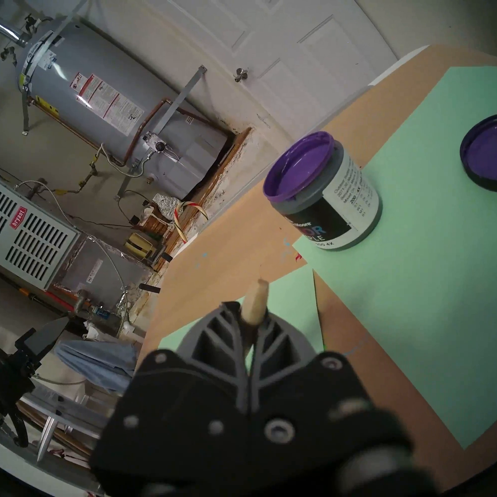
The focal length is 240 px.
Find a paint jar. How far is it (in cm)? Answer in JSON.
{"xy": [315, 185], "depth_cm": 16.6}
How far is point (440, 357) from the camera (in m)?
0.111
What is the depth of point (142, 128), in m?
1.385
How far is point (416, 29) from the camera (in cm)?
63.4
